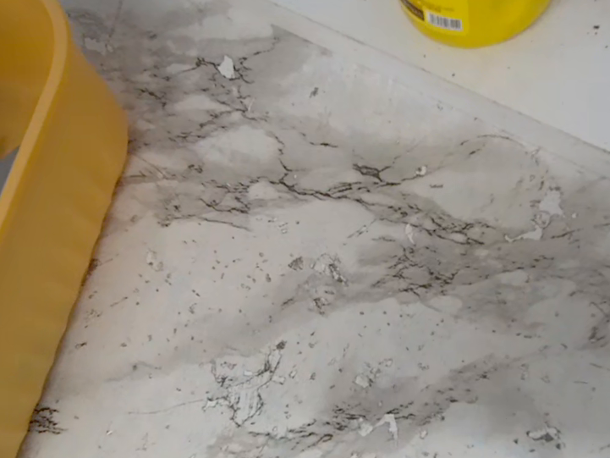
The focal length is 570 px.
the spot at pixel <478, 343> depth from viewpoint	222 millimetres
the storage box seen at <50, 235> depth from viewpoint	256 millimetres
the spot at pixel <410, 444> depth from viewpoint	214 millimetres
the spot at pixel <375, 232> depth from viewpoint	256 millimetres
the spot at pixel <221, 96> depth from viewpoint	313 millimetres
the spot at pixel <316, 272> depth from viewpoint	256 millimetres
